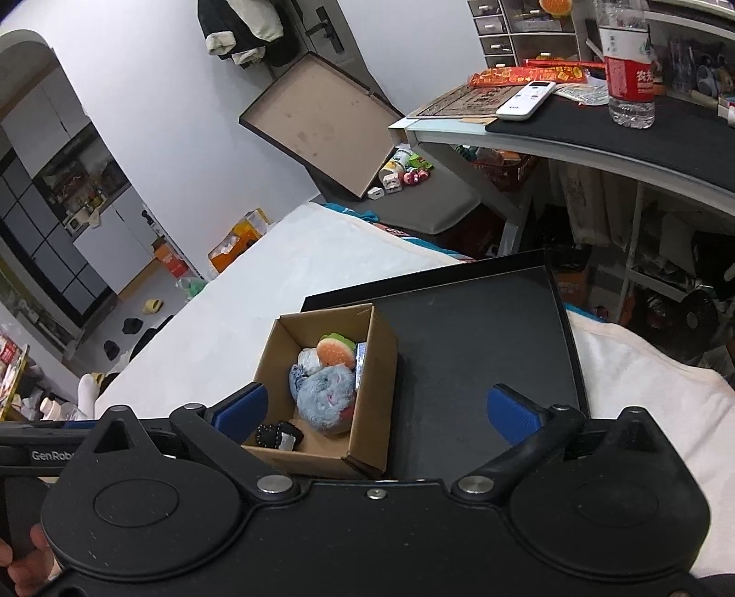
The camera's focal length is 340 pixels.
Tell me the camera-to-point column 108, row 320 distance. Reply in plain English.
Looking through the camera, point column 108, row 320 is about 88.0 inches away.
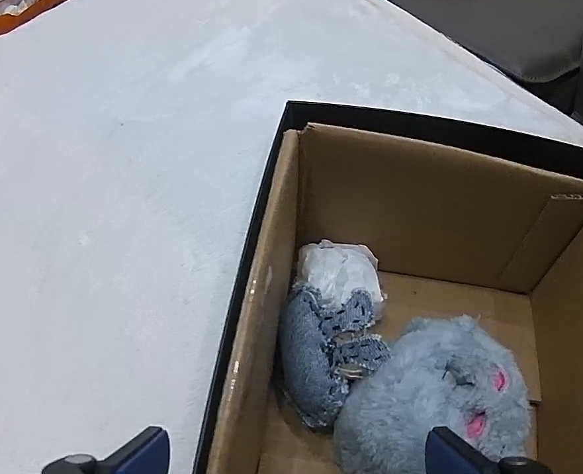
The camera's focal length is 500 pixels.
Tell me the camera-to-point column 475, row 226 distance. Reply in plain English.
Looking through the camera, point column 475, row 226 is about 9.3 inches away.
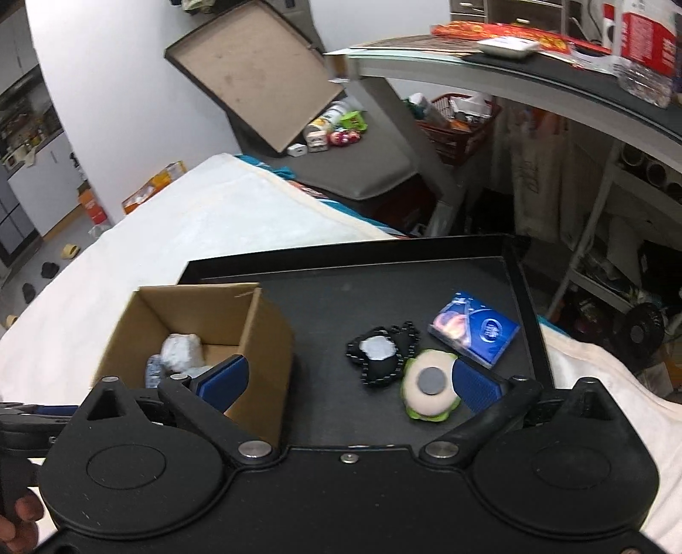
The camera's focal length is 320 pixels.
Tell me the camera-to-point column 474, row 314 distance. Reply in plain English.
Looking through the camera, point column 474, row 314 is about 11.1 inches away.
